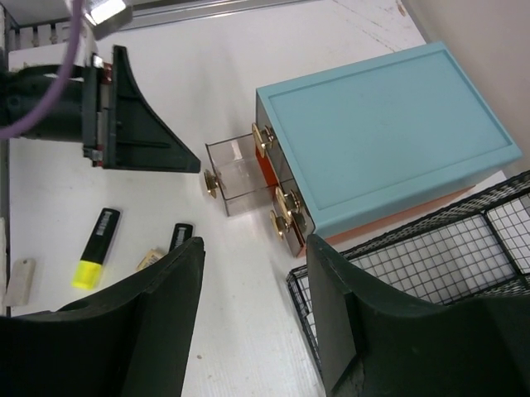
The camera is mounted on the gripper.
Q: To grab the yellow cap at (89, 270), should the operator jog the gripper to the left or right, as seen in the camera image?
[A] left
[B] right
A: A
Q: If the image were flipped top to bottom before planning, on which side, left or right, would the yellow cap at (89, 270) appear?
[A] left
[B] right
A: A
